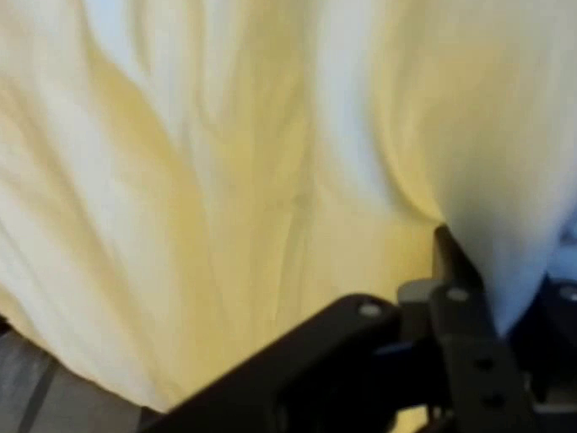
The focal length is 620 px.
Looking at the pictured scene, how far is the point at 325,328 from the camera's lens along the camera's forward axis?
0.115 m

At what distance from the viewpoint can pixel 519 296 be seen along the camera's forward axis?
0.447ft

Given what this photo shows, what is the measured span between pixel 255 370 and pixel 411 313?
39 mm

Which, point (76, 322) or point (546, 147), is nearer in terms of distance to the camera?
point (546, 147)

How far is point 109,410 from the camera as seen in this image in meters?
0.430

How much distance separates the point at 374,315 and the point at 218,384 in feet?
0.107

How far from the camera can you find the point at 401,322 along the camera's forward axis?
12.4 cm

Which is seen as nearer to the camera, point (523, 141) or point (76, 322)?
point (523, 141)

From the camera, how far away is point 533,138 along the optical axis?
13.7 centimetres

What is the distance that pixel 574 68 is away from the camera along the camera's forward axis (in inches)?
5.24

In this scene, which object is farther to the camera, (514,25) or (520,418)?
(514,25)

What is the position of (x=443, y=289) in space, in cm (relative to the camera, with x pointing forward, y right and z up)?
(12.8, 3.3, -1.5)

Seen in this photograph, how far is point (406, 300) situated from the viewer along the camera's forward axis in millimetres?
132

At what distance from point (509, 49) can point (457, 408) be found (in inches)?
3.57

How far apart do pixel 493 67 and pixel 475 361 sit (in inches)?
3.05

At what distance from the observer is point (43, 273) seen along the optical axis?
373 mm

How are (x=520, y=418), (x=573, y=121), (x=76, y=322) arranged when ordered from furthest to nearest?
(x=76, y=322) > (x=573, y=121) > (x=520, y=418)

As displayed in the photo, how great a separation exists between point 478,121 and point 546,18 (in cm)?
2.7

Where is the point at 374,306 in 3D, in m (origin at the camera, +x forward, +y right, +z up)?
(0.120, 0.017, -0.018)

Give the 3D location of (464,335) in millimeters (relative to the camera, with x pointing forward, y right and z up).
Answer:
(104, 30, -20)

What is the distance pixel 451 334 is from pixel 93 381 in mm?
349

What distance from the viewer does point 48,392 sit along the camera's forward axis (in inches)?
17.69

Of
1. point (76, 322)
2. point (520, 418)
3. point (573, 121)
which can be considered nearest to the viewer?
point (520, 418)
